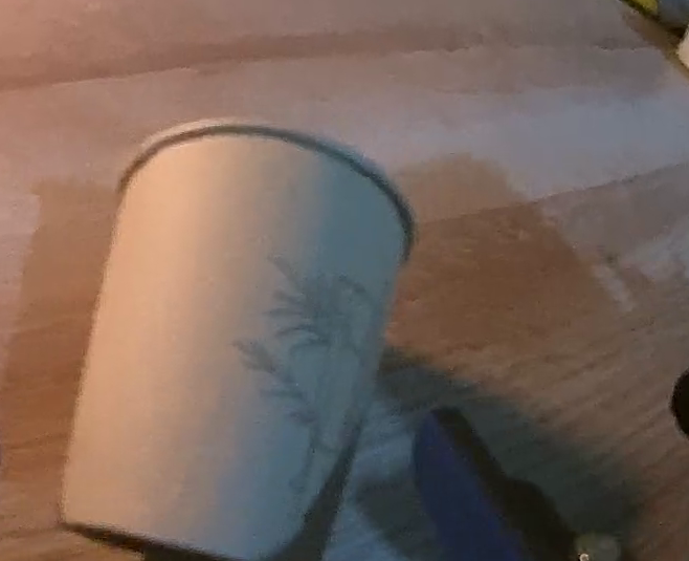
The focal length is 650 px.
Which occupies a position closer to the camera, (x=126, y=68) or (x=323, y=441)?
(x=323, y=441)

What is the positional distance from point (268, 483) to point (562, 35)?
344 mm

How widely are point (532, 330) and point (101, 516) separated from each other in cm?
15.7

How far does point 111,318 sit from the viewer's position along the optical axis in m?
0.11

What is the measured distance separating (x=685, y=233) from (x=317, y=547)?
249mm

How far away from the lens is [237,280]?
0.364 feet

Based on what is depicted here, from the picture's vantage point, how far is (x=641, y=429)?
0.668ft

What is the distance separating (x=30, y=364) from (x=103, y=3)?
175mm

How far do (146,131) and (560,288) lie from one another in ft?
0.52

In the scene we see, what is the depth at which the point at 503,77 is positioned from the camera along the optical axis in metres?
0.30

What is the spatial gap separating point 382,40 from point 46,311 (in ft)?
0.67

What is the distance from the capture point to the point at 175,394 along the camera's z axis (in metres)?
0.10

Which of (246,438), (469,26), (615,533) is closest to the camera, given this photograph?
(246,438)

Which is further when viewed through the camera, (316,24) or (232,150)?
(316,24)

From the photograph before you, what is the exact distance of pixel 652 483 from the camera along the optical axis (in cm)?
19.2

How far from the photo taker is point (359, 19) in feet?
0.97

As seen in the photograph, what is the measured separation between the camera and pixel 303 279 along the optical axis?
115 mm

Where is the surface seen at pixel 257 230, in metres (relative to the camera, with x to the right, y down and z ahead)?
(-0.016, -0.009, 0.115)

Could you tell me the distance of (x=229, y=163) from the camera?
0.12m

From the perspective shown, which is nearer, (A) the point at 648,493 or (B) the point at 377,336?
(B) the point at 377,336

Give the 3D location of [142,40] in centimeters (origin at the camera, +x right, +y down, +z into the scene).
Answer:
(-7.9, -9.8, 23.9)

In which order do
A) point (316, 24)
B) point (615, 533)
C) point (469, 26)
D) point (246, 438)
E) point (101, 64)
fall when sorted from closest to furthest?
point (246, 438) < point (615, 533) < point (101, 64) < point (316, 24) < point (469, 26)

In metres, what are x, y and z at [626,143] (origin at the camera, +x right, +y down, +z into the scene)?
(0.149, -0.067, 0.305)
